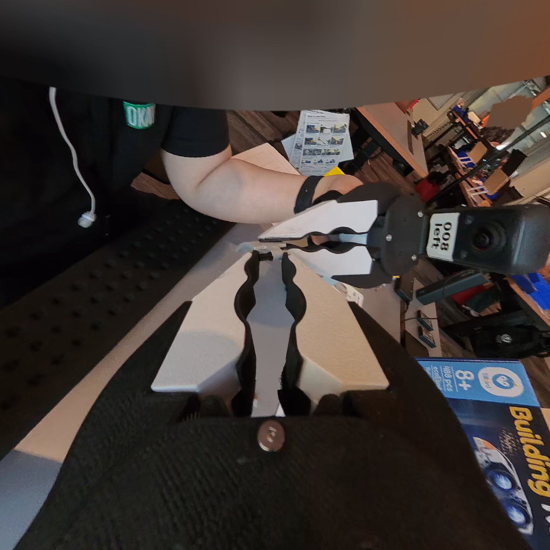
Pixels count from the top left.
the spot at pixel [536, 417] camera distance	28.3 centimeters.
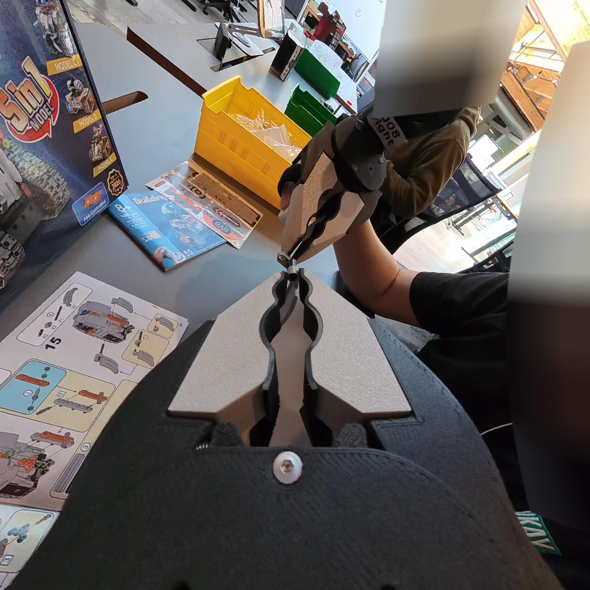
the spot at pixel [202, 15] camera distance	307.6 centimeters.
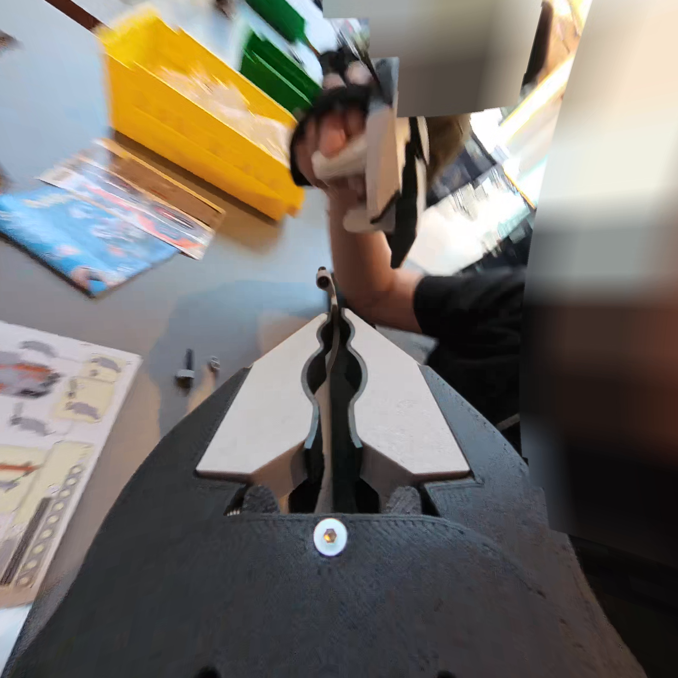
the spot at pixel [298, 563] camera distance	4.7 centimeters.
